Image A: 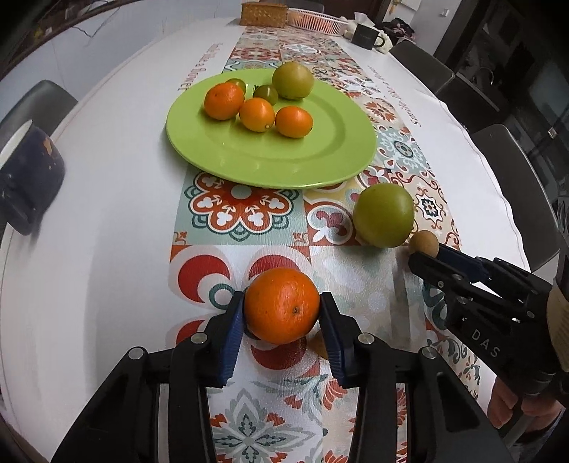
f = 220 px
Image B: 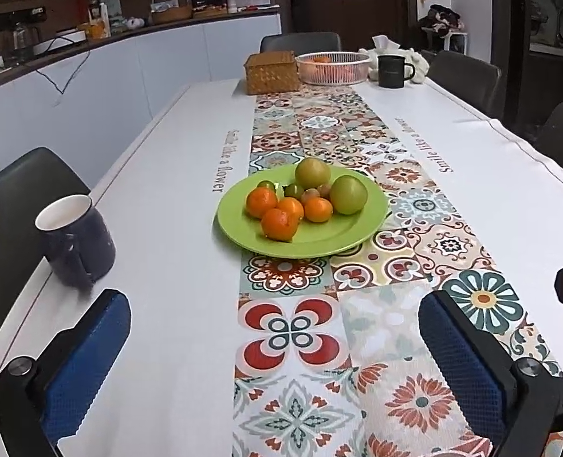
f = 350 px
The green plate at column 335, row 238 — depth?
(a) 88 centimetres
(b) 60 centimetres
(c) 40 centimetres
c
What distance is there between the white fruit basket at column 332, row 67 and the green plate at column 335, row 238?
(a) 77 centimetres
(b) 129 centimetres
a
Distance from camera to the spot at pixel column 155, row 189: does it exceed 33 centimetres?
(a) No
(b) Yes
b
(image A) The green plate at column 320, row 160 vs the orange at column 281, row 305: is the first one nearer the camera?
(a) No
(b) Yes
a
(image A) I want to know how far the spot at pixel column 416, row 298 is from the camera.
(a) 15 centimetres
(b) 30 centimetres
a
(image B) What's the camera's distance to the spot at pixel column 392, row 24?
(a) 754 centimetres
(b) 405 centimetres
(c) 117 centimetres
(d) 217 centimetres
d
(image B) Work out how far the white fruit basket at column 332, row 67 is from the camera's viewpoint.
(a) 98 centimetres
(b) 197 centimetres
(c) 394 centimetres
a
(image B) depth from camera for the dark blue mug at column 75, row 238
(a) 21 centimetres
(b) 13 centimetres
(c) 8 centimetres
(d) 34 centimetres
d
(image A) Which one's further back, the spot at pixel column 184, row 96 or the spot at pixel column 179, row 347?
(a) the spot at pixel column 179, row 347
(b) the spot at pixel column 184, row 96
b
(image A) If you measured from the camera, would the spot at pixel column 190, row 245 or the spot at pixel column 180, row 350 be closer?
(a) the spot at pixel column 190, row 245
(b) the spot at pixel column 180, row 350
b
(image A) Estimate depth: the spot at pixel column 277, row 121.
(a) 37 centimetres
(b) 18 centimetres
b
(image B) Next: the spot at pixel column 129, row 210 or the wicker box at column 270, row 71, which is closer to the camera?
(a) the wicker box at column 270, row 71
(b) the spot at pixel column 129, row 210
b
